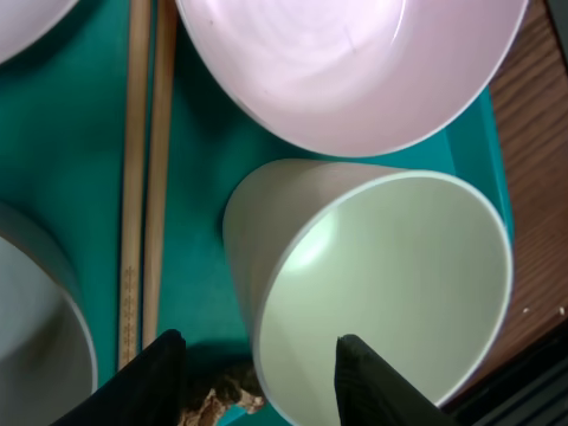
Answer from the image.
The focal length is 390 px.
The distance between the lens and point [387, 257] is 6 inches.
Straight-line distance, point [443, 141] to point [565, 62]: 3 inches.
Point [108, 141] has a depth from the camera of 6 inches.
The estimated distance from point [387, 257] to point [149, 68] is 4 inches.
